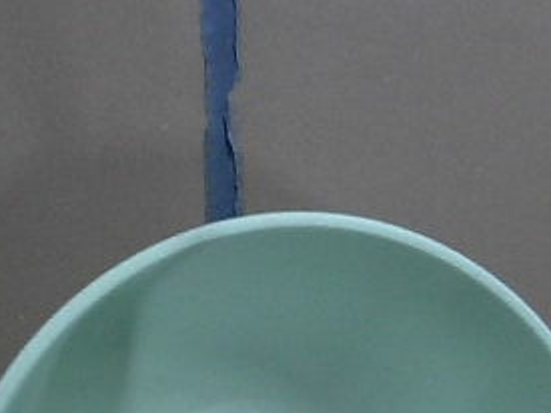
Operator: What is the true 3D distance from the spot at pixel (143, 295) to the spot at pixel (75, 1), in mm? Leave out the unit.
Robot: 86
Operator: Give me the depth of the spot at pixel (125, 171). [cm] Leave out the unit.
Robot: 23.2
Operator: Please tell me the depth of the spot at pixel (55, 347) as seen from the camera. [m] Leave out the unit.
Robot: 0.171
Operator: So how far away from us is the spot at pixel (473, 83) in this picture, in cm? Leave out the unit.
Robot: 25.5
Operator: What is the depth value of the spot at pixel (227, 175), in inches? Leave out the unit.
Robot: 9.3
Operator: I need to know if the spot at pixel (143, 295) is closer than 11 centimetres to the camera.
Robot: no
